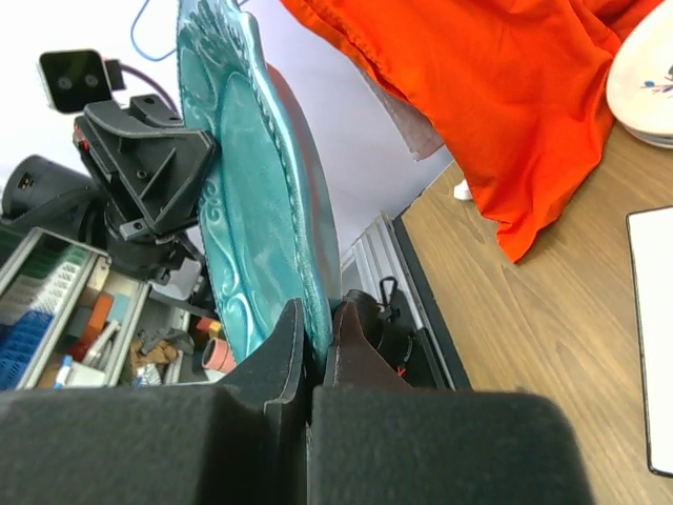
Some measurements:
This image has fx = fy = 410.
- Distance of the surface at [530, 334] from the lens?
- 44.5 centimetres
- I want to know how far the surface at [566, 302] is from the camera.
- 42.6 centimetres
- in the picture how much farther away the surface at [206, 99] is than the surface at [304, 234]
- 11.2 centimetres
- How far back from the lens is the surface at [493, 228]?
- 55.0 centimetres
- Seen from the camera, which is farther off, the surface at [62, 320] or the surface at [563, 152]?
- The surface at [62, 320]
